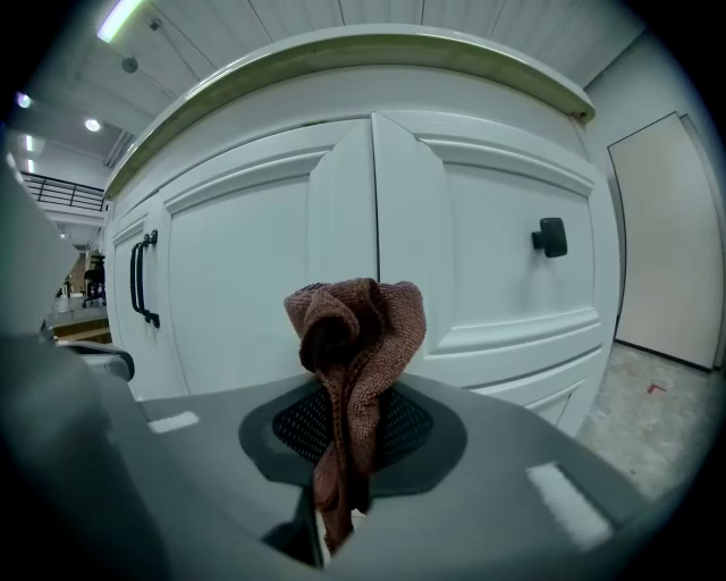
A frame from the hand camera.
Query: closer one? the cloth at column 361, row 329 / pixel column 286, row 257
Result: The cloth at column 361, row 329
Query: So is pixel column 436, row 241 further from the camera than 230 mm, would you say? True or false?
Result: False
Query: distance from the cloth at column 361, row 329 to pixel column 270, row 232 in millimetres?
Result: 106 mm
